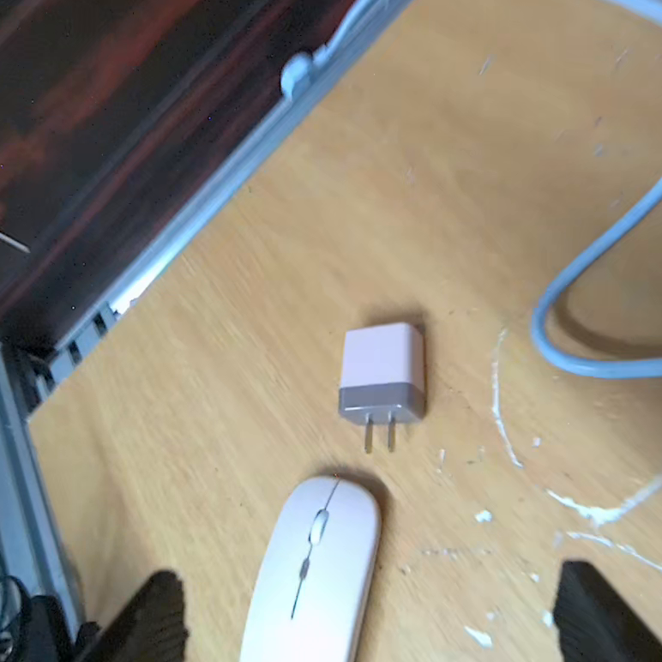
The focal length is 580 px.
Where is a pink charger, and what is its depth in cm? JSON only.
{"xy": [383, 357], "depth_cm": 29.8}
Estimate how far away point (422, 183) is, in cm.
36.5
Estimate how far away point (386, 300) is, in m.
0.342
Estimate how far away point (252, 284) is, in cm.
39.4
